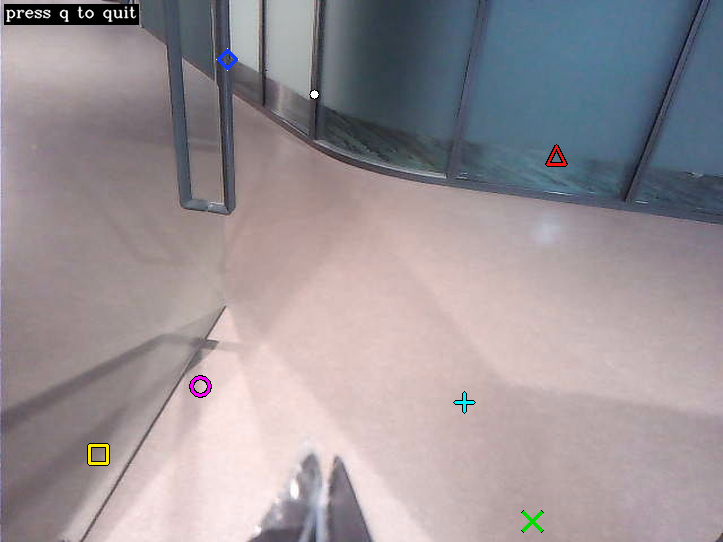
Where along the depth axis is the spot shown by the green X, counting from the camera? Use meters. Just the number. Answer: 1.07
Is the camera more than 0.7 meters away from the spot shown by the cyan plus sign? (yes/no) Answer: yes
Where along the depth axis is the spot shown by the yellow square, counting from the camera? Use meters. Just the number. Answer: 0.97
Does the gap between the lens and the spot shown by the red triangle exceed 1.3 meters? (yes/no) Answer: yes
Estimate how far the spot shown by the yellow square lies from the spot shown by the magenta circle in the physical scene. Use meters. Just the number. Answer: 0.37
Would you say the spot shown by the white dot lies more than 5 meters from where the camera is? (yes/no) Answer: no
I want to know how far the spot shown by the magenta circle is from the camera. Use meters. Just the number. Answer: 1.33
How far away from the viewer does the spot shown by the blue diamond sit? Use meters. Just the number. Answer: 1.19
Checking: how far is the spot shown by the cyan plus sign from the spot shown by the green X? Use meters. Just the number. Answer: 0.35
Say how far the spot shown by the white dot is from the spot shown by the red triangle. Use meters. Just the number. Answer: 1.37
